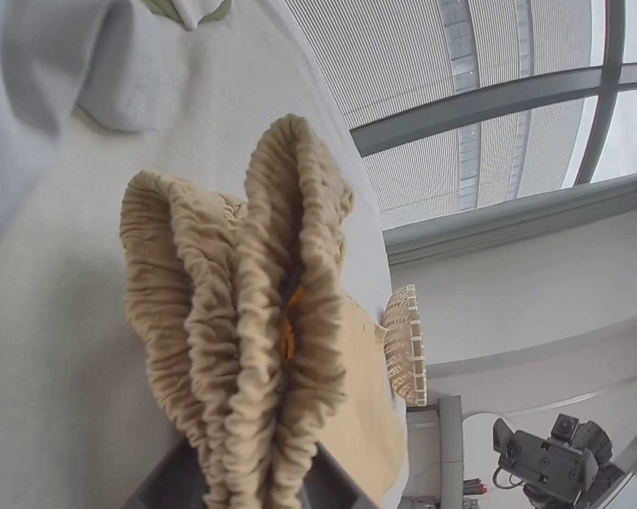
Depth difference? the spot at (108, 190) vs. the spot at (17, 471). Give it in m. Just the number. 0.047
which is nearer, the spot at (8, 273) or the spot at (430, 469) spot at (8, 273)
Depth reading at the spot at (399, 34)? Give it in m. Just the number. 1.014
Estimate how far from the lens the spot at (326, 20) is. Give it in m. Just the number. 0.927
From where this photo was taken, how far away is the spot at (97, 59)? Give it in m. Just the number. 0.053
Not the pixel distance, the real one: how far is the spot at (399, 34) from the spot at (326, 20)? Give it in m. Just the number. 0.317
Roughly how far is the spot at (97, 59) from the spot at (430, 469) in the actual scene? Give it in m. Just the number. 2.902
